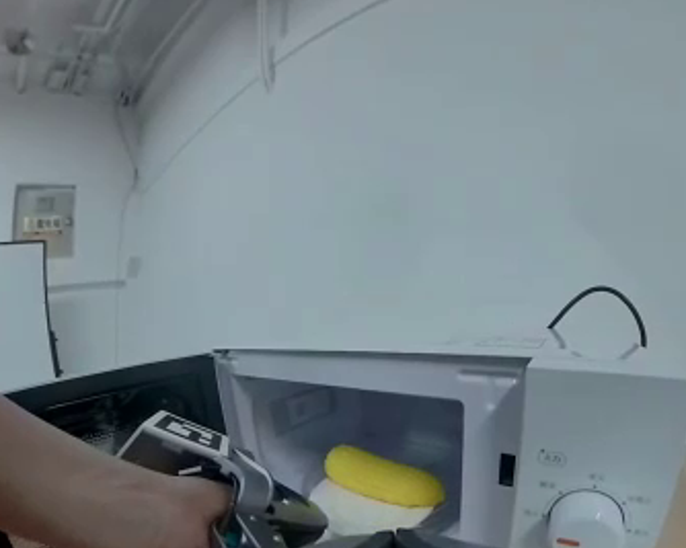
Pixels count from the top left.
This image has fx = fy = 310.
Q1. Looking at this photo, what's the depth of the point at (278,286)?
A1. roughly 43.6 in

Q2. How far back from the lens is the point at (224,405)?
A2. roughly 12.7 in

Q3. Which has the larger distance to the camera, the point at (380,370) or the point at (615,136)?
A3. the point at (615,136)

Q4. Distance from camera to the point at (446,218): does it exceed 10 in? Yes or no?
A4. yes

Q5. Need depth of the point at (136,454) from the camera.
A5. roughly 7.3 in

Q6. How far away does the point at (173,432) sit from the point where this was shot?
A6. roughly 7.7 in

